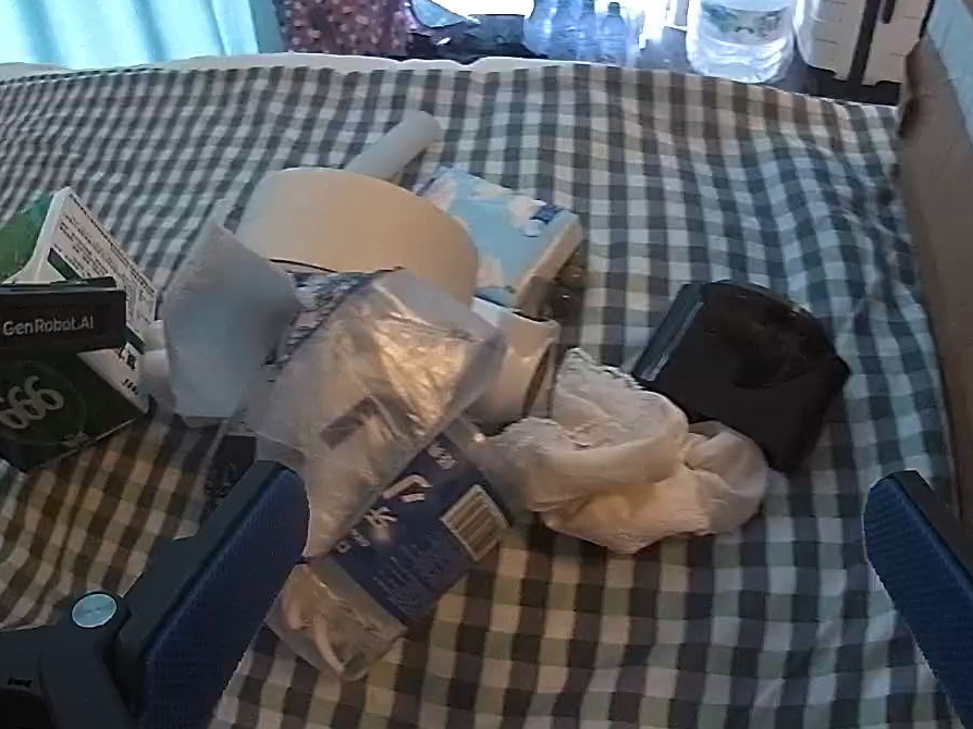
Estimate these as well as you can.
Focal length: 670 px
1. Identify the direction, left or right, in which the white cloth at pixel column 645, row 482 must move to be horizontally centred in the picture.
left
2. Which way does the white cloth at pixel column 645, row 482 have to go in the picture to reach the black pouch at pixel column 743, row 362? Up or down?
up
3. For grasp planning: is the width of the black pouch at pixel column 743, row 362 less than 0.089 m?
yes
